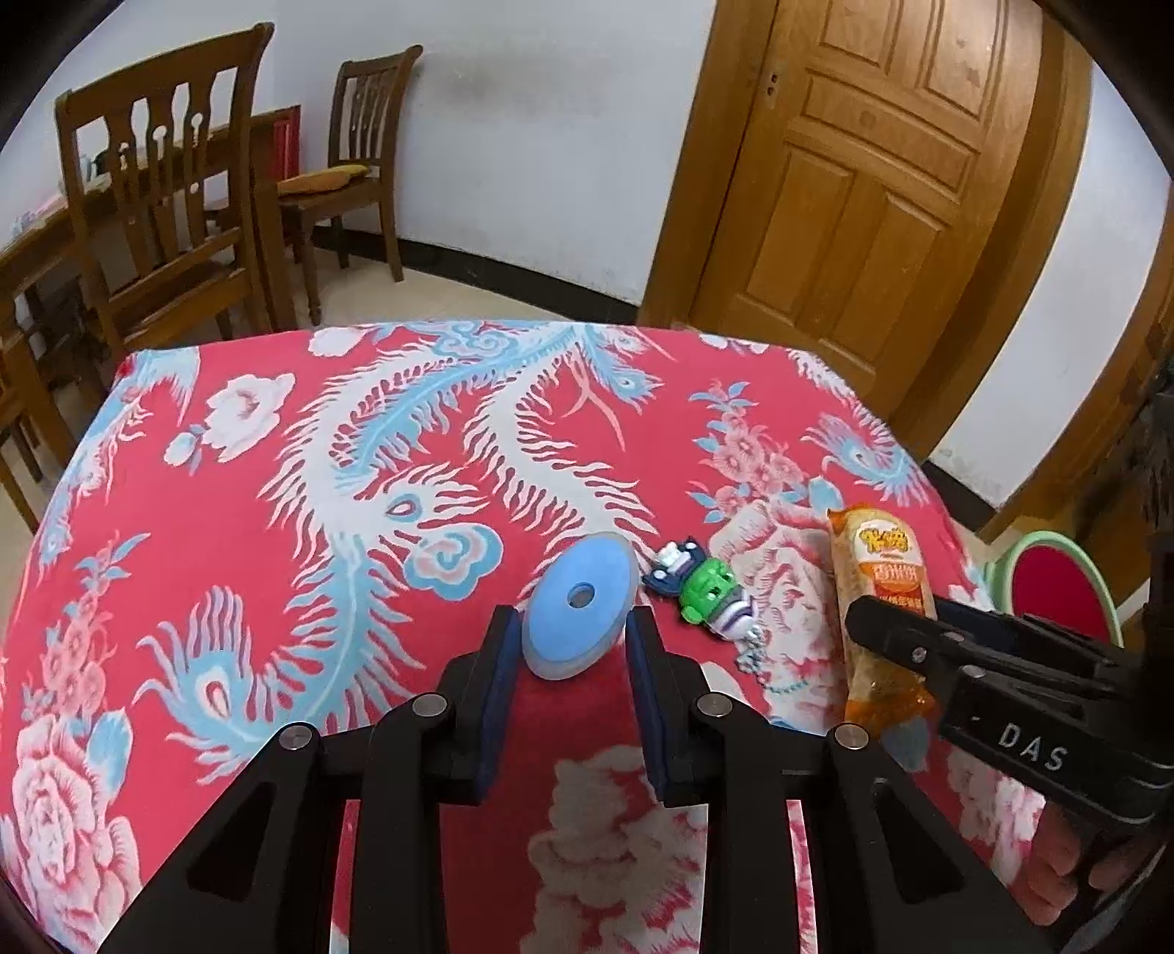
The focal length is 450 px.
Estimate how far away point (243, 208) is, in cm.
56.0
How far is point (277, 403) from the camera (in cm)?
20.3
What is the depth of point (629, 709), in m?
0.139
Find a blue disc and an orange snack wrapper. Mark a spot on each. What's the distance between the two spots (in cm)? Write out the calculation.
Blue disc: at (580, 601), depth ≈ 14.2 cm
Orange snack wrapper: at (878, 561), depth ≈ 15.5 cm
Difference across the image ≈ 12.2 cm
Depth difference = 15.5 − 14.2 = 1.3 cm
Total distance = √(difference across the image² + depth difference²) = √(12.2² + 1.3²) = 12.3 cm
